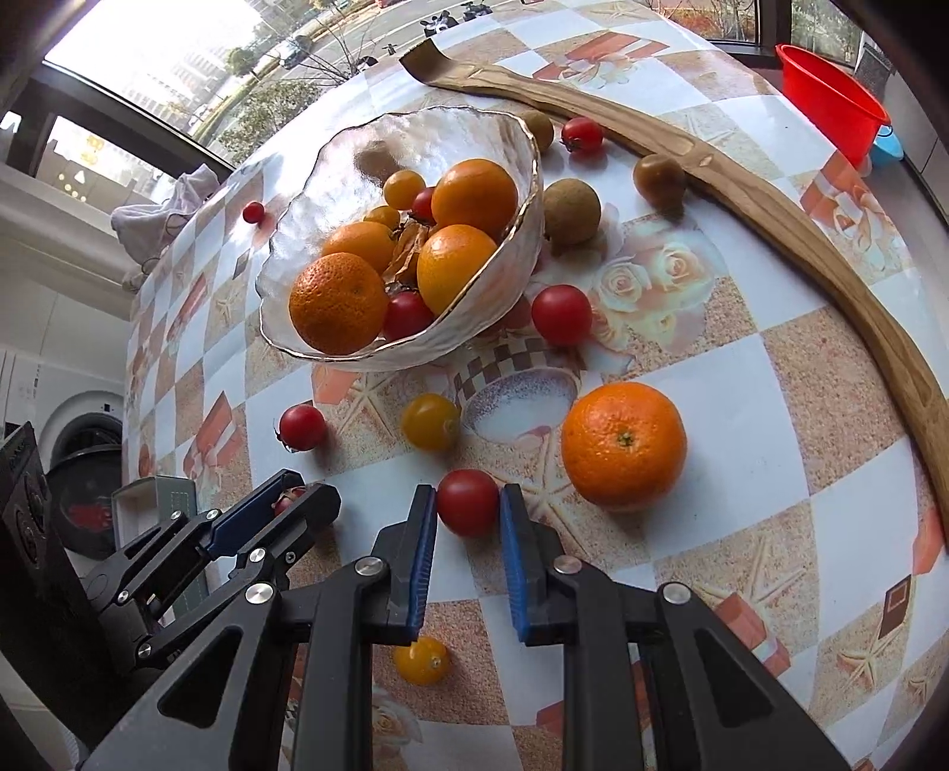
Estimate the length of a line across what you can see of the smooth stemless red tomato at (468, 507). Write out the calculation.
True span ≈ 2.4 cm
Edge pixels: (468, 468), (468, 537)
Span in the image = 537 - 468 = 69 px
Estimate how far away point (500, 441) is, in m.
0.14
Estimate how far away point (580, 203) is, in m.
0.12
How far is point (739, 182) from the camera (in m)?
0.10
